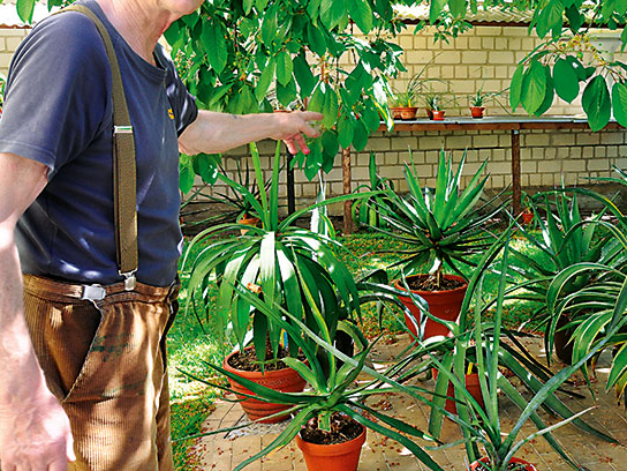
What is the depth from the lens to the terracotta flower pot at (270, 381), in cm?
277.7
